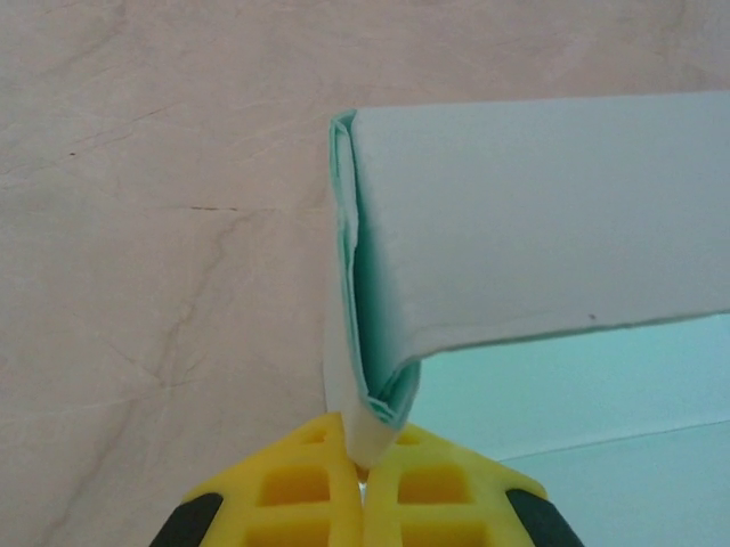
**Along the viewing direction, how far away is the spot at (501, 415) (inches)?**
5.4 in

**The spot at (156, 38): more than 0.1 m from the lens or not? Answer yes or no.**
yes

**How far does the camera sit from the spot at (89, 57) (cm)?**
20.8 cm

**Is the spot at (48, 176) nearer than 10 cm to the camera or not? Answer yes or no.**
no

